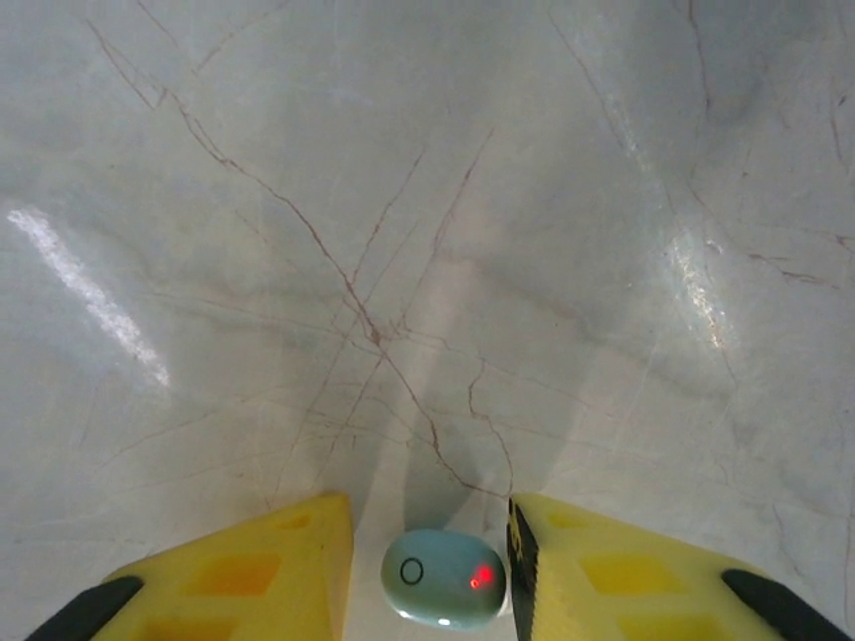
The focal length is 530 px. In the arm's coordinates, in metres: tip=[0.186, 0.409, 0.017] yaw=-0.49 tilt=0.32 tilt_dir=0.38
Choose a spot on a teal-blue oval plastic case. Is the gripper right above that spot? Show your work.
Teal-blue oval plastic case: at (444, 577)
Where the gripper would land: (429, 520)
Gap right in the picture ≈ 0.001 m
Gap up in the picture ≈ -0.006 m
Picture right, in the arm's axes = (cos(yaw), sin(yaw)) = (cos(-0.49), sin(-0.49)) = (0.882, -0.471)
Picture up, in the arm's axes = (-sin(yaw), cos(yaw)) = (0.471, 0.882)
Move = gap right × picture right + gap up × picture up = 0.001 × (0.882, -0.471) + (-0.006) × (0.471, 0.882) = (-0.002, -0.006) m
Goal = tip + move = (0.186, 0.409) + (-0.002, -0.006) = (0.184, 0.403) m
Distance to move = √((-0.002)² + (-0.006)²) = 0.006 m
Lined up (within 0.02 m)? 0.006 < 0.02, so yes
